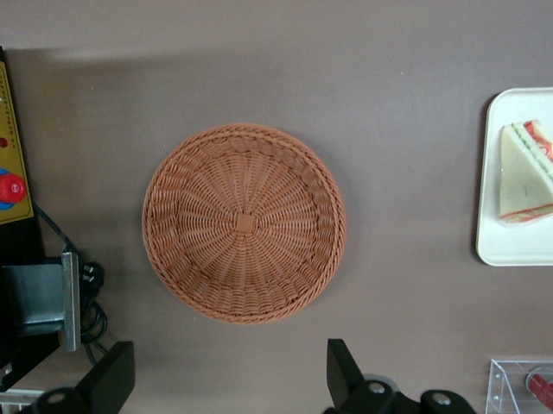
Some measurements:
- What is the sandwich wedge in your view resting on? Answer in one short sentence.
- The sandwich wedge is resting on a white rectangular plate.
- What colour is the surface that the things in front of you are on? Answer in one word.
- Grey
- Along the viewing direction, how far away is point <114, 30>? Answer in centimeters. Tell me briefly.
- About 48.9 centimeters from the camera.
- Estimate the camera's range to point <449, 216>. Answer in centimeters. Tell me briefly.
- I'd say 51.9 centimeters.
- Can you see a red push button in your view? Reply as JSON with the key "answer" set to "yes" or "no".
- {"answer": "yes"}
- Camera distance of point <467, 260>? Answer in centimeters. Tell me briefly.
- The depth is 53.1 centimeters.
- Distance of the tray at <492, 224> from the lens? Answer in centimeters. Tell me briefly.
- The depth is 51.8 centimeters.
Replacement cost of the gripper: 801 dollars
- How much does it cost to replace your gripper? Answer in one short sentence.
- Replacing the gripper costs 801 dollars.
